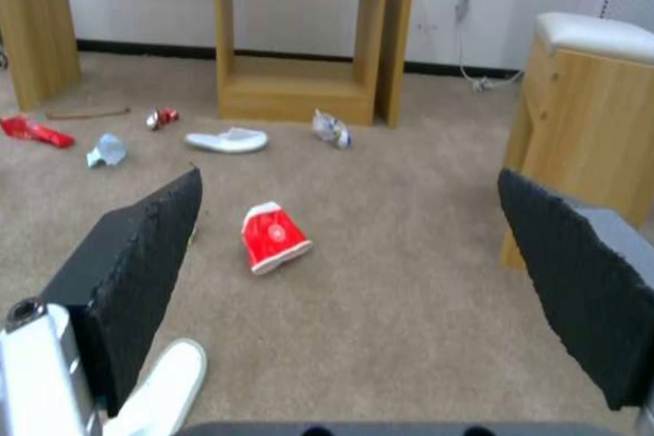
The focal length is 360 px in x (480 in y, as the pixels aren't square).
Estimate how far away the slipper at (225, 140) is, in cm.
113.3
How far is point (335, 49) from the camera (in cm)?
192.5
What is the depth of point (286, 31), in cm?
187.3
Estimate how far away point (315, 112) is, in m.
1.37
